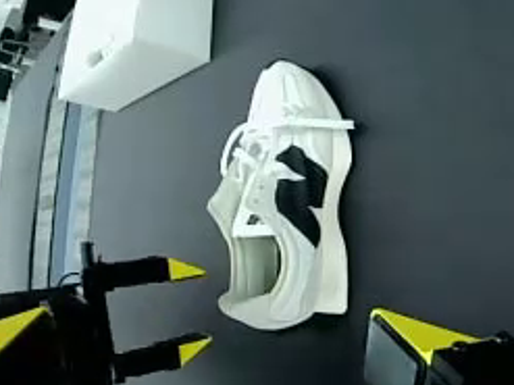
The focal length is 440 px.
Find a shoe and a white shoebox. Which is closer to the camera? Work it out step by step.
Shoe: at (286, 165), depth: about 42.1 cm
White shoebox: at (142, 21), depth: about 61.9 cm
Compare the depths: 42.1 < 61.9
Closer: shoe
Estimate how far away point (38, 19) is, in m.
3.47
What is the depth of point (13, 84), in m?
3.75
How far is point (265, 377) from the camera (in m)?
0.48
